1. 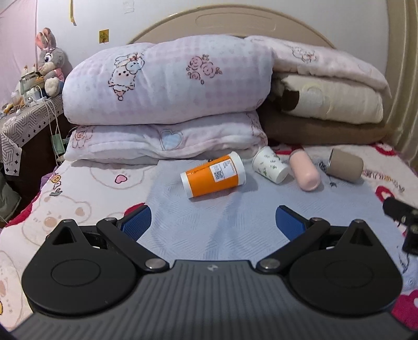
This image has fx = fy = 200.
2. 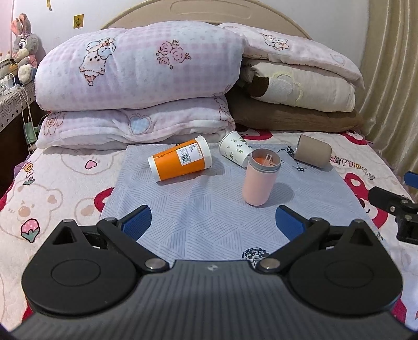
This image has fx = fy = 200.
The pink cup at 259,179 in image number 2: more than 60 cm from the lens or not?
Nope.
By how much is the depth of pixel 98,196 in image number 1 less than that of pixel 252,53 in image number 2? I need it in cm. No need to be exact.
10 cm.
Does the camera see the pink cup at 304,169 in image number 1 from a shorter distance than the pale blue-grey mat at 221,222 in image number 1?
Nope.
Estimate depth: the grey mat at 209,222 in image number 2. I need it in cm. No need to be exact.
36 cm.
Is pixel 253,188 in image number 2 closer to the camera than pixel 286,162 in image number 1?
Yep.
